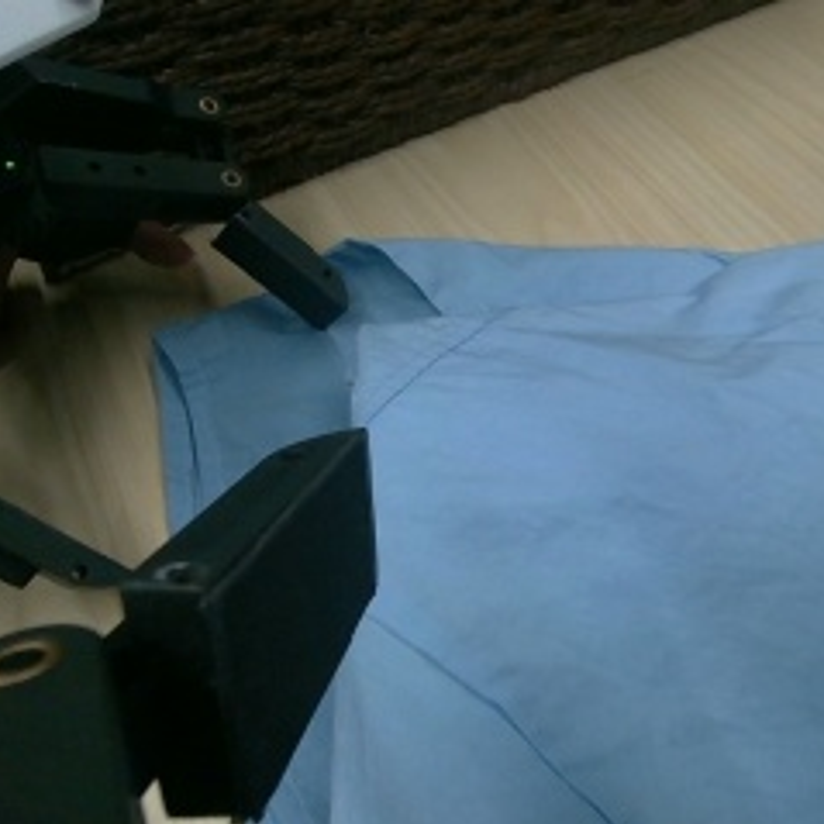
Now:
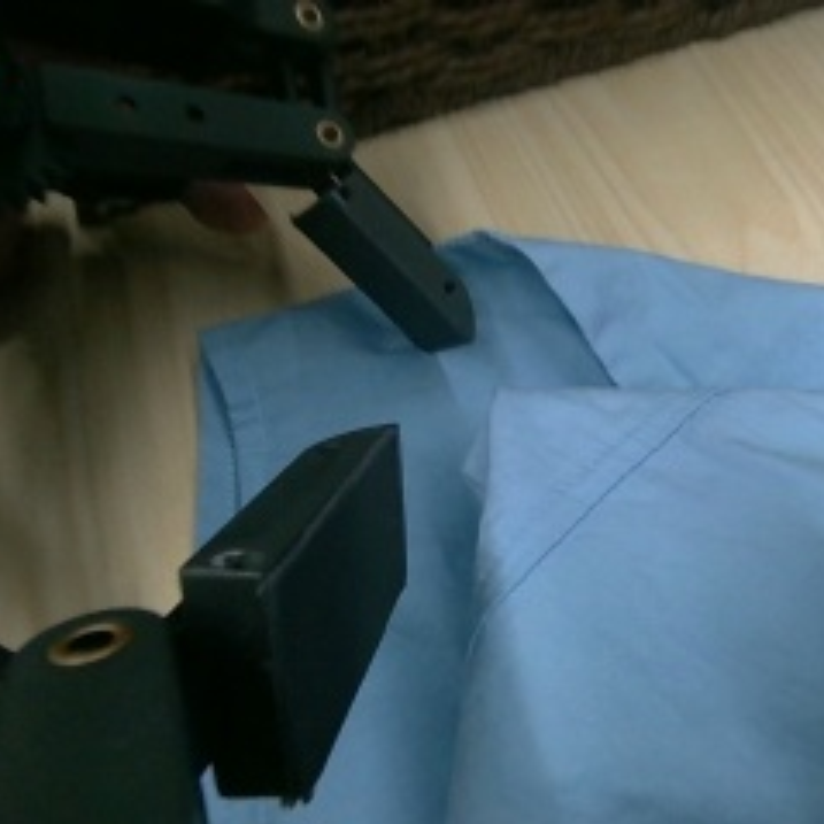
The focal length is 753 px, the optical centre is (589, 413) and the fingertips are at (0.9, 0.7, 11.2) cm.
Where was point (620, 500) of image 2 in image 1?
[440, 365]
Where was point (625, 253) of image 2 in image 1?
[451, 241]
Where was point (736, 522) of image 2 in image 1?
[515, 367]
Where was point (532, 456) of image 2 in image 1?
[384, 352]
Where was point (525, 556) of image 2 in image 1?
[379, 400]
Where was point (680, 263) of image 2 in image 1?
[493, 245]
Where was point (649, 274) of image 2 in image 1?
[469, 252]
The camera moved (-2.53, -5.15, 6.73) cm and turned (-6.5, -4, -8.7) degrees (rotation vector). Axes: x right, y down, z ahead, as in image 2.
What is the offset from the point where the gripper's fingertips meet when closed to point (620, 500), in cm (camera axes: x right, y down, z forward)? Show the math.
Match in image 1: (440, 365)
Lens distortion: small
Corrected for the turn = (440, 365) rotated by (6.5, 4, 8.7) degrees = (507, 261)
Parallax in y = 261 - 500 = -239 px
Pixels from centre = 261 - 413 = -152 px
Depth = (focal length * move down - pixels from centre * move ahead) / parallax = (753 * (-5.15) - (-152) * 6.73) / (-239) = (-3877.95 - (-1022.96)) / (-239) = -2854.99 / (-239) = 11.9 cm
Right of the camera = (x - centre x) * depth / focal length = (620 - 589) * 11.9 / 753 = 0.5 cm
Down from the camera = (y - centre y) * depth / focal length = (500 - 413) * 11.9 / 753 = 1.4 cm
Offset = (right, down, depth) - fingertips = (0.5, 1.4, 11.9) - (0.9, 0.7, 11.2) = (-0.4, 0.7, 0.7) cm
Would the fingertips close on that exact spot? maybe
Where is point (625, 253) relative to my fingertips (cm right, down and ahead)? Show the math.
Match in image 1: (451, 241)
Lens distortion: small
Corrected for the turn = (451, 241) rotated by (6.5, 4, 8.7) degrees = (536, 135)
Parallax in y = 135 - 253 = -118 px
Pixels from centre = 135 - 413 = -278 px
Depth = (focal length * move down - pixels from centre * move ahead) / parallax = (753 * (-5.15) - (-278) * 6.73) / (-118) = (-3877.95 - (-1870.94)) / (-118) = -2007.01 / (-118) = 17.0 cm
Right of the camera = (x - centre x) * depth / focal length = (625 - 589) * 17.0 / 753 = 0.8 cm
Down from the camera = (y - centre y) * depth / focal length = (253 - 413) * 17.0 / 753 = -3.6 cm
Offset = (right, down, depth) - fingertips = (0.8, -3.6, 17.0) - (0.9, 0.7, 11.2) = (-0.1, -4.3, 5.8) cm
Would the fingertips close on that exact spot? no
